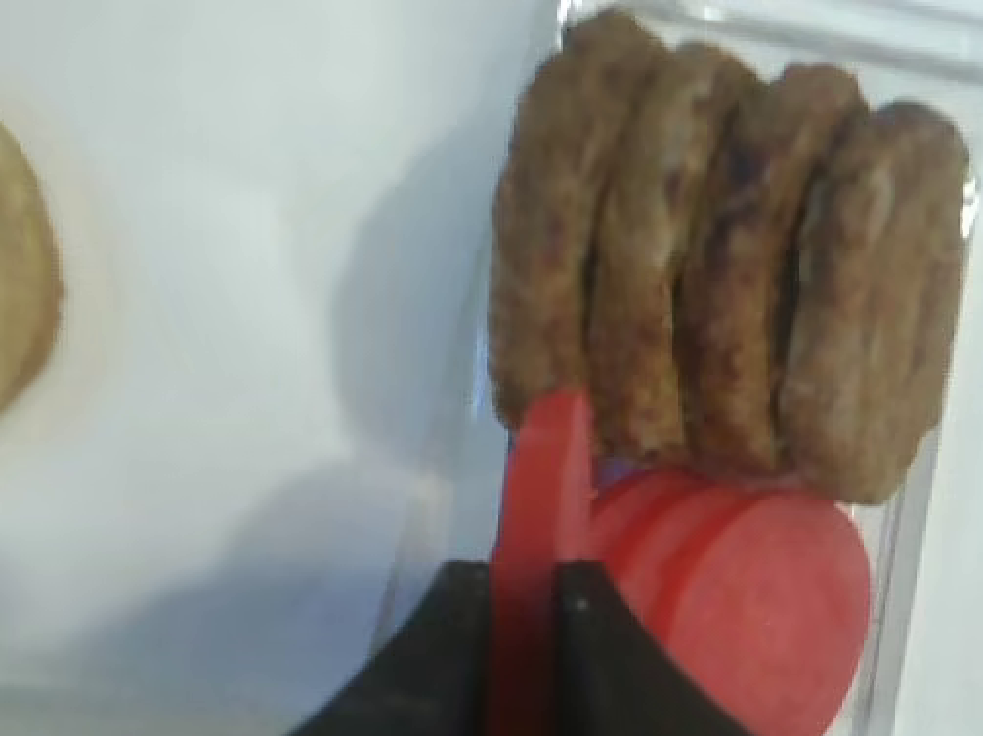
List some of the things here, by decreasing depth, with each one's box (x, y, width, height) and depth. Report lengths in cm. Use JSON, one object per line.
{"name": "red tomato slice", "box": [592, 470, 117, 86], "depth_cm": 21.8}
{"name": "red tomato slice", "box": [600, 482, 154, 160], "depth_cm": 21.0}
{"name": "brown sausage patty", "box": [780, 102, 189, 402], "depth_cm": 19.4}
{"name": "brown sausage patty", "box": [676, 66, 190, 410], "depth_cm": 18.2}
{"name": "brown sausage patty", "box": [588, 45, 170, 416], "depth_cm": 16.9}
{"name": "brown sausage patty", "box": [489, 10, 179, 419], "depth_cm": 16.2}

